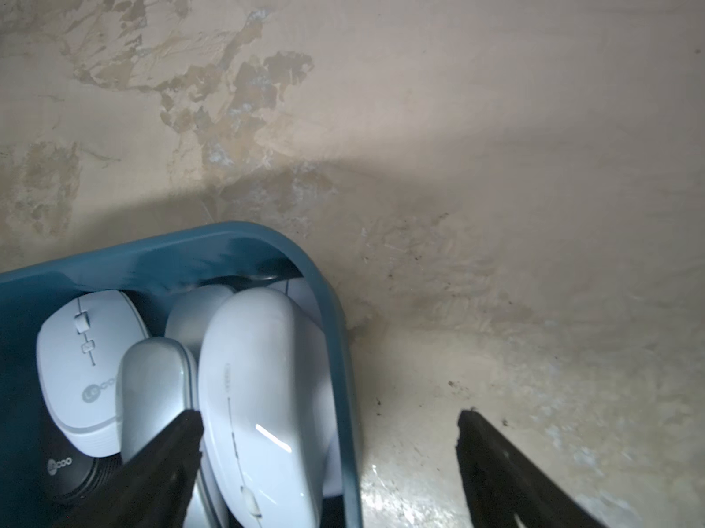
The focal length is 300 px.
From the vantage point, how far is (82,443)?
15.9 centimetres

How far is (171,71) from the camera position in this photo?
0.228 metres

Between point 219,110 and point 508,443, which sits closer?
point 508,443

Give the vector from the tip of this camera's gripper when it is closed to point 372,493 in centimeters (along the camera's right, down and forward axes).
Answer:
(1.8, 6.9, 7.2)

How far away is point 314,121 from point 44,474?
0.280 m

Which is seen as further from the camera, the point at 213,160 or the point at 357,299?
the point at 213,160

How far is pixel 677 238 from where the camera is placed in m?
0.153

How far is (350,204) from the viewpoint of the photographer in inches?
7.35

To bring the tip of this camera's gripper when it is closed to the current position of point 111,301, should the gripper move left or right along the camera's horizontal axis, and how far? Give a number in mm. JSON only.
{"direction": "left", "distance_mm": 144}

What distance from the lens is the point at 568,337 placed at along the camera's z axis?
157 mm

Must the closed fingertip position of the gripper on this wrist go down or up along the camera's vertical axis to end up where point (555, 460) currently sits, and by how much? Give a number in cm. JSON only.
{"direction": "down", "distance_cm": 3.9}

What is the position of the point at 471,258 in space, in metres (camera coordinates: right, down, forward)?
(0.065, -0.003, 0.170)

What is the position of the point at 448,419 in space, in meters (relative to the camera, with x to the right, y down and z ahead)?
(0.050, 0.078, 0.164)

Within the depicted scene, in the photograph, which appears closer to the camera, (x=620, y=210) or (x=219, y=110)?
(x=620, y=210)

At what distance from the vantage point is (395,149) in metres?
0.184

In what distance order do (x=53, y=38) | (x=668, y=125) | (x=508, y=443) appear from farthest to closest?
(x=53, y=38) → (x=668, y=125) → (x=508, y=443)

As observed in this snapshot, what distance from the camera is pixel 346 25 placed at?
0.656 feet

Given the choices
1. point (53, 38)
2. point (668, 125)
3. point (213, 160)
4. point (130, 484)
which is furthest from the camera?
point (53, 38)

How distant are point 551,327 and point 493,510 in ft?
0.340

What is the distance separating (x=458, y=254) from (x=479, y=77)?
9.8cm

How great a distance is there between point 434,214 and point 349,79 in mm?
102

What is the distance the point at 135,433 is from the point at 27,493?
0.123 m

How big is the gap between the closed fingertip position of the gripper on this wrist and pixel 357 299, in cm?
9.0

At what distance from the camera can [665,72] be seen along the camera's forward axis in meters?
0.161

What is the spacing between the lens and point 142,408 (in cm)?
13.7

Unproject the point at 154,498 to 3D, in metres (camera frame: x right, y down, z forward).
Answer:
(-0.048, 0.054, 0.069)

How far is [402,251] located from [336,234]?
1.65 inches
